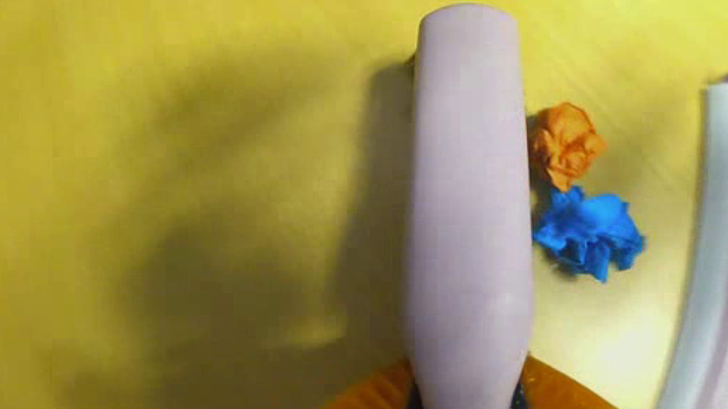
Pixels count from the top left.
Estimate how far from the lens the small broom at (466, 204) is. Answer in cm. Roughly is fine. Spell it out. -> Eleven centimetres.
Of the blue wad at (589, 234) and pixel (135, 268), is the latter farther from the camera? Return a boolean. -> True
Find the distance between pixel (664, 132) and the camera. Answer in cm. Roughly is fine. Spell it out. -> Fourteen centimetres.
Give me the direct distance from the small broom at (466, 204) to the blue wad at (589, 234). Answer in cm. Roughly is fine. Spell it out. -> Five centimetres.
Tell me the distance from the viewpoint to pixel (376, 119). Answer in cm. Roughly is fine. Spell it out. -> Fifteen centimetres.
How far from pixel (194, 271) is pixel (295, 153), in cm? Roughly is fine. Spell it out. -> Six centimetres.
